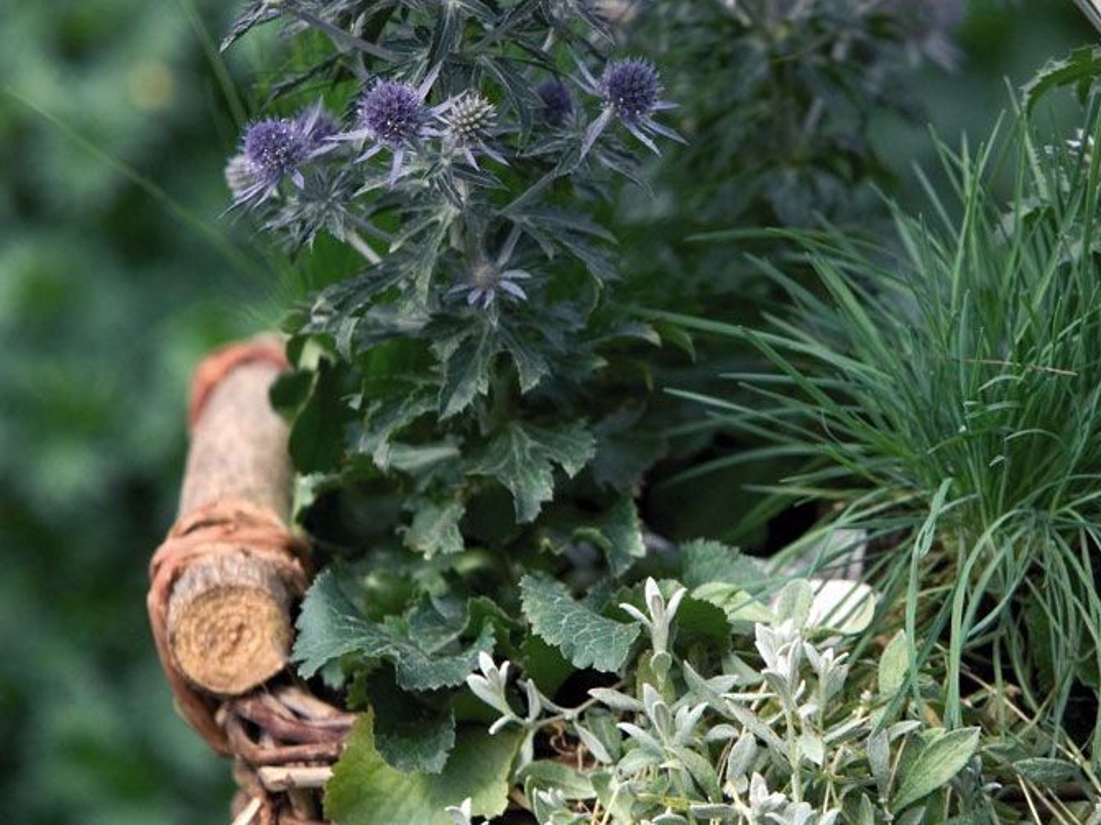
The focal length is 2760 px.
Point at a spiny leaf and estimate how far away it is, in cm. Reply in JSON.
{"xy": [575, 626], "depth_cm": 59.8}
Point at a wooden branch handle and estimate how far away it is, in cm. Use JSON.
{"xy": [230, 541], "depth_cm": 64.9}
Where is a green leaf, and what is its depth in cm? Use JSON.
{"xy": [385, 640], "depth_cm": 61.6}
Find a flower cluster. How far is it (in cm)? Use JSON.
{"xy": [434, 9], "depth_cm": 59.5}
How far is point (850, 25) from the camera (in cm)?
70.0
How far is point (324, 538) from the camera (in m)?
0.682
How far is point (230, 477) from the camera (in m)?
0.688
